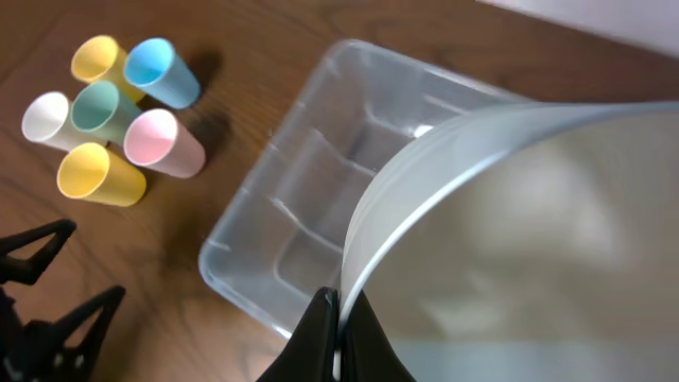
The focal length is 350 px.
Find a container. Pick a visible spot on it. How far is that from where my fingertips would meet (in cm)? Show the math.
Where the fingertips would meet: at (335, 316), depth ≈ 9.5 cm
Container: at (378, 97), depth ≈ 40.7 cm
Forward = object depth − fingertip depth = 40.7 − 9.5 = 31.2 cm
Right of the fingertips ≈ 5.0 cm
Down from the fingertips ≈ -14.4 cm
Total distance = √(forward² + right² + down²) = √(31.2² + 5.0² + (-14.4)²) = 34.7 cm
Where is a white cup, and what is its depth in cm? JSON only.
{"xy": [48, 128], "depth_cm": 48.2}
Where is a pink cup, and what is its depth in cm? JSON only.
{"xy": [163, 157], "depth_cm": 41.2}
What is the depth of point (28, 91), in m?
0.627
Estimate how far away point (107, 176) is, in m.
0.430
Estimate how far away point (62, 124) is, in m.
0.464
